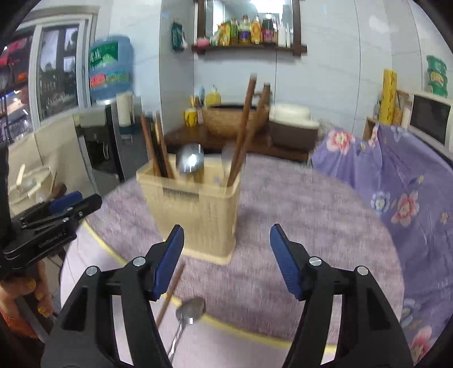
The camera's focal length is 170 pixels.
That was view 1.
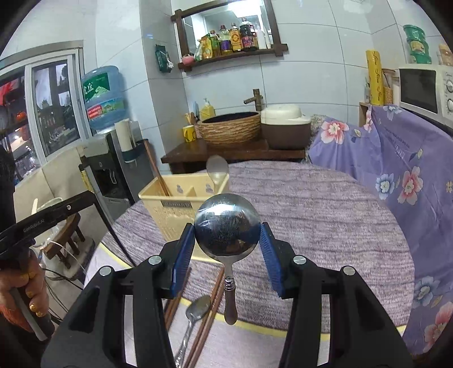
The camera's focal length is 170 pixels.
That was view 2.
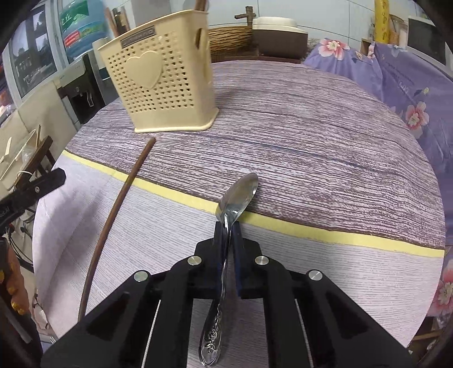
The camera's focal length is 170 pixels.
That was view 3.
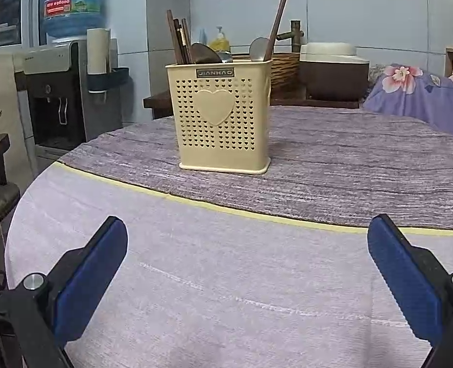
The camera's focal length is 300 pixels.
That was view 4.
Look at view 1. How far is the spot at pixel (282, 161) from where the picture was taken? 61.4 centimetres.
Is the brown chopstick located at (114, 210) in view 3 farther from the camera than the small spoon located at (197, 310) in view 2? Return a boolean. False
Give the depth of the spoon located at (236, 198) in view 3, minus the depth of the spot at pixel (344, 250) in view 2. -12.5 centimetres.
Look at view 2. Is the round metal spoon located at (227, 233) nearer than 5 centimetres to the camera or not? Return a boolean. False
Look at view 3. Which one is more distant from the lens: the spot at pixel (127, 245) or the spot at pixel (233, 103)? The spot at pixel (233, 103).
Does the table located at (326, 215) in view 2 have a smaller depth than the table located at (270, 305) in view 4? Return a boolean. False
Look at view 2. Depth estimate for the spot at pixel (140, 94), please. 85.7 centimetres.
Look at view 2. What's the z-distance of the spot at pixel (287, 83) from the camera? 97.0 centimetres.
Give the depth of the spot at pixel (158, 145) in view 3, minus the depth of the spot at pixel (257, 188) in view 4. -17.1 centimetres.
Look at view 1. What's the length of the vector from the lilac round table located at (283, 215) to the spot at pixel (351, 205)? 21.0 centimetres.
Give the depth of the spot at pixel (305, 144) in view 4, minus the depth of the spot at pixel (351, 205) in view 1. 14.0 centimetres.
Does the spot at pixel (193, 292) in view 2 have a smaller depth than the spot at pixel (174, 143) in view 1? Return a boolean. True
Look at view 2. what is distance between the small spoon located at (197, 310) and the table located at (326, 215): 33.0 centimetres.
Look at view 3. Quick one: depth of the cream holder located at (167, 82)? 17.2 centimetres.
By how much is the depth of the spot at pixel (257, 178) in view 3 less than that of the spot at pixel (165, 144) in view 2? 87.1 centimetres.
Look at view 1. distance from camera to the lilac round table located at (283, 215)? 37.6 centimetres.
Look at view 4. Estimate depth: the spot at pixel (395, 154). 44.2 centimetres.
